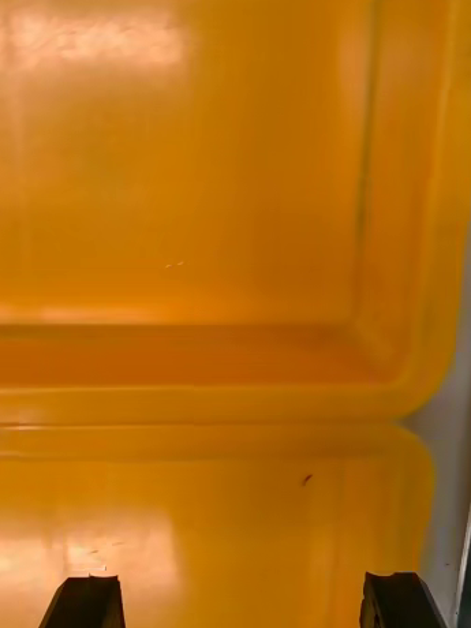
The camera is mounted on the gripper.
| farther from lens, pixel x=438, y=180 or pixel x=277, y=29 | pixel x=277, y=29 |
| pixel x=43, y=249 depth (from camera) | 24.4 cm |
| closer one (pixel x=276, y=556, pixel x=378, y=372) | pixel x=378, y=372 |
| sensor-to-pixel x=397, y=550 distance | 21.9 cm |
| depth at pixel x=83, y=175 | 23.8 cm |
